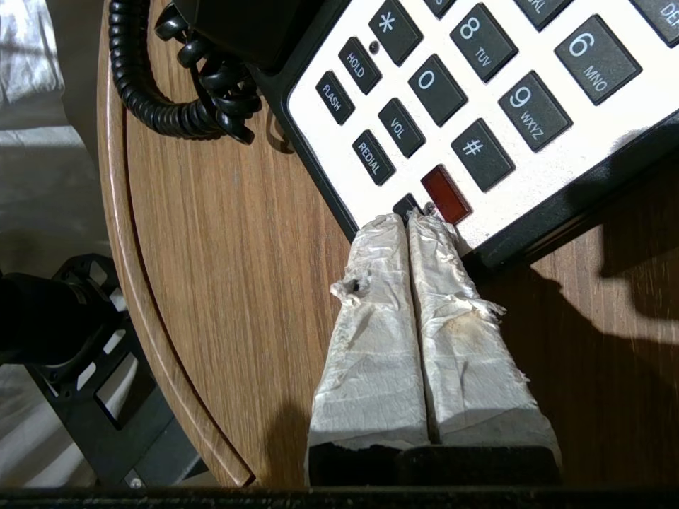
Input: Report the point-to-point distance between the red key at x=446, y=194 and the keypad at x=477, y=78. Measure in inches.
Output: 1.1
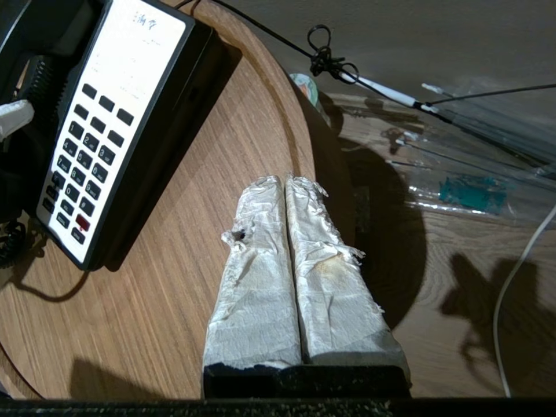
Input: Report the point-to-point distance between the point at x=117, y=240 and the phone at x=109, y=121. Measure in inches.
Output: 3.7
